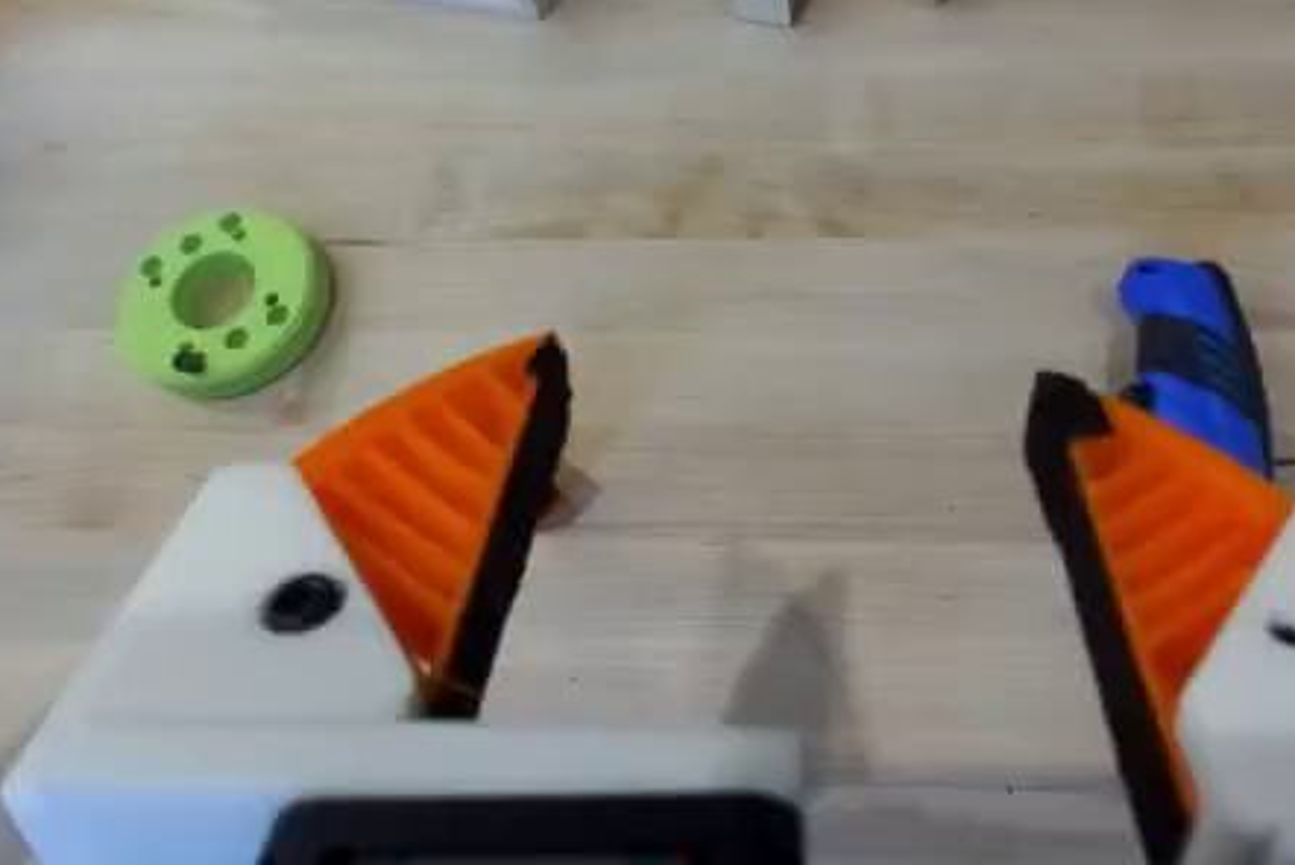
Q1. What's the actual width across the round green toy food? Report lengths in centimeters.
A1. 9.0

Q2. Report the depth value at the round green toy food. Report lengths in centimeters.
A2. 48.6

